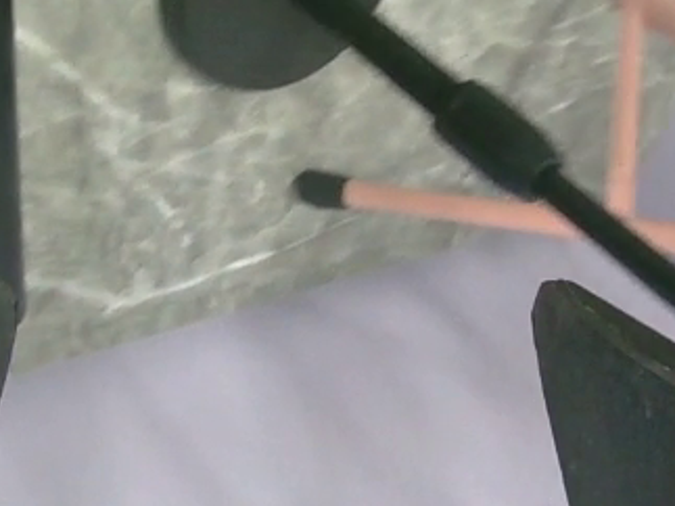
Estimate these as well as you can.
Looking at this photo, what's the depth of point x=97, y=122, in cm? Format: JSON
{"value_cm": 35.9}
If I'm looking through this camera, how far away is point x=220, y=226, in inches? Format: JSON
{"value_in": 17.9}
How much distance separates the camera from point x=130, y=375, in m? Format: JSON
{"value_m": 0.508}
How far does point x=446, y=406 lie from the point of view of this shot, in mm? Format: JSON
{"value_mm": 575}
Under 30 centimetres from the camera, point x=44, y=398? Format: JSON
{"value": false}
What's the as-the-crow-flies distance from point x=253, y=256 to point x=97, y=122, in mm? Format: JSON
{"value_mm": 150}
